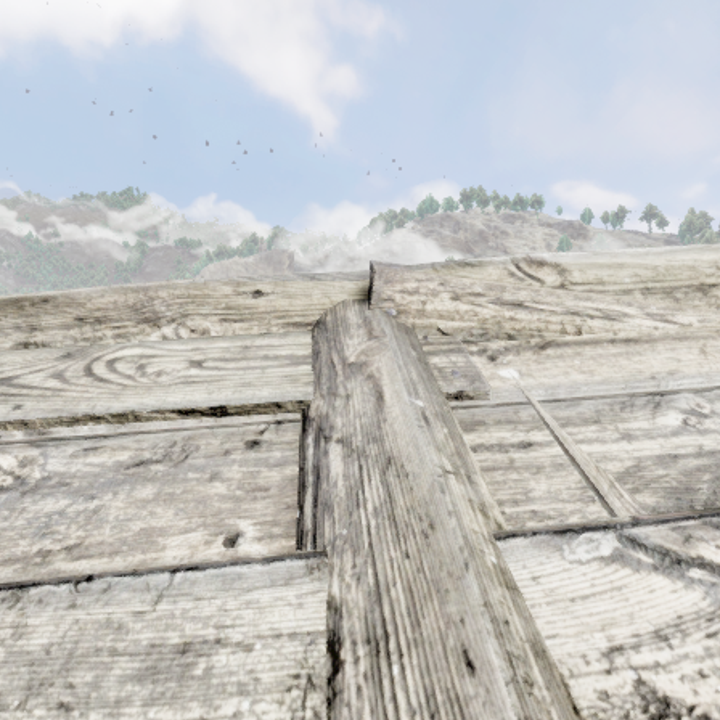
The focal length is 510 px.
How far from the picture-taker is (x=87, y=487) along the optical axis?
1.27m

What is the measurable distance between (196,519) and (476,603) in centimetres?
66

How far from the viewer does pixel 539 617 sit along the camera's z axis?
81 cm

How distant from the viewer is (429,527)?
0.92 metres

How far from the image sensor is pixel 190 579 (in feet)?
3.08

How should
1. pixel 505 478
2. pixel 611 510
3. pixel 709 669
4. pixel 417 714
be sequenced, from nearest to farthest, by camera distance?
pixel 417 714 → pixel 709 669 → pixel 611 510 → pixel 505 478

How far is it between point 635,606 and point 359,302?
1377 millimetres

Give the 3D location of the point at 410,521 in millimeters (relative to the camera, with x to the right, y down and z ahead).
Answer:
(93, 297, 943)

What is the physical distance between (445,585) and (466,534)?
0.43ft

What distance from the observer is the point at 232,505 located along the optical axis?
1.19 meters

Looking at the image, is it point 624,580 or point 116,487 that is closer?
point 624,580

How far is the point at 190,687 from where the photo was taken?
77 centimetres

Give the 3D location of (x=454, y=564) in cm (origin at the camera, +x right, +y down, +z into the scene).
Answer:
(15, 34, 85)

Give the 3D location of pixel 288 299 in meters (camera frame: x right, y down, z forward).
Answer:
(-0.28, -0.23, 2.01)

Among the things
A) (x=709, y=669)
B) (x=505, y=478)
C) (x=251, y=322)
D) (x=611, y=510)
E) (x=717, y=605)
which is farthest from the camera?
(x=251, y=322)

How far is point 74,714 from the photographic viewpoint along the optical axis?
748mm

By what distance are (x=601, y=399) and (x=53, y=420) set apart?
1611mm

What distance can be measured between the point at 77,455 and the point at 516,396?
1254 mm

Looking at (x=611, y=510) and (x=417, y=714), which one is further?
(x=611, y=510)

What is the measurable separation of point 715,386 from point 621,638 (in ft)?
3.49

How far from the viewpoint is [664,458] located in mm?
1248

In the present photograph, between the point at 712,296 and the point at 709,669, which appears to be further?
the point at 712,296

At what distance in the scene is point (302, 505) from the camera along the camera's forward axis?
1.15m
